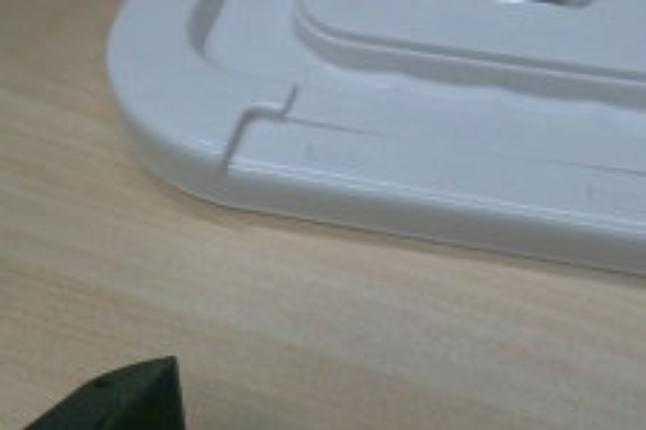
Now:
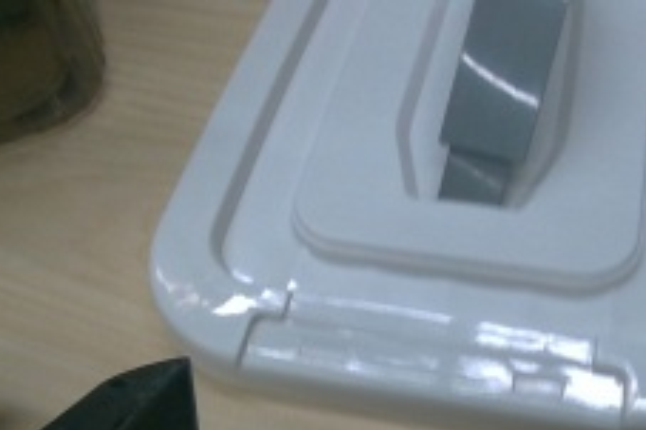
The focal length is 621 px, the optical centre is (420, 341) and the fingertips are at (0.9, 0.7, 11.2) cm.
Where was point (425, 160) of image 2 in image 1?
out of view
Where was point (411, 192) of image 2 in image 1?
out of view
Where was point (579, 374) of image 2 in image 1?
out of view
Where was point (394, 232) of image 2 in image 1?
[422, 27]
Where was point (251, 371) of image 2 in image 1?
[242, 180]
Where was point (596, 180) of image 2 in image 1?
out of view
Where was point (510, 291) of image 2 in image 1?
[572, 104]
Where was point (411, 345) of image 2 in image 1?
[449, 155]
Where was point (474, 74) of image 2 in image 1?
out of view
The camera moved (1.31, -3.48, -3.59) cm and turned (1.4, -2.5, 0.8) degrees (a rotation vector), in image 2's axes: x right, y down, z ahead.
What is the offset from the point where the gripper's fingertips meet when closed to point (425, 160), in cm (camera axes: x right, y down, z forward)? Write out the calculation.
Same point in image 1: out of view, so can't triangulate
Depth by eye ≈ 18.8 cm
Right of the camera = (x − centre x) × depth / focal length = (425 − 420) × 18.8 / 621 = 0.2 cm
Down from the camera = (y − centre y) × depth / focal length = (160 − 341) × 18.8 / 621 = -5.5 cm
Offset = (right, down, depth) − fingertips = (0.2, -5.5, 18.8) − (0.9, 0.7, 11.2) = (-0.7, -6.2, 7.6) cm
Between the fingers? no
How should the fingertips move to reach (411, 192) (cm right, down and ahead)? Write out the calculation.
Same point in image 1: out of view, so can't triangulate
Depth by eye ≈ 17.9 cm
Right of the camera = (x − centre x) × depth / focal length = (411 − 420) × 17.9 / 621 = -0.3 cm
Down from the camera = (y − centre y) × depth / focal length = (192 − 341) × 17.9 / 621 = -4.3 cm
Offset = (right, down, depth) − fingertips = (-0.3, -4.3, 17.9) − (0.9, 0.7, 11.2) = (-1.2, -5.0, 6.7) cm
Between the fingers? no
